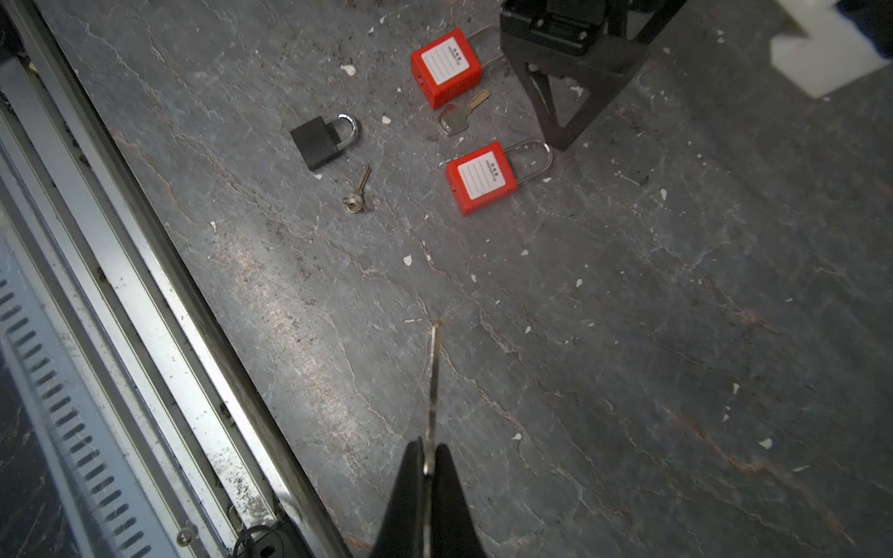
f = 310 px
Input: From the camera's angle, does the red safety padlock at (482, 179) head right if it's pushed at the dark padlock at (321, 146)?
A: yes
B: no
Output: B
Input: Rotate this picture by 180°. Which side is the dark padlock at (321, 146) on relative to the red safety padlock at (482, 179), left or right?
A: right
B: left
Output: A
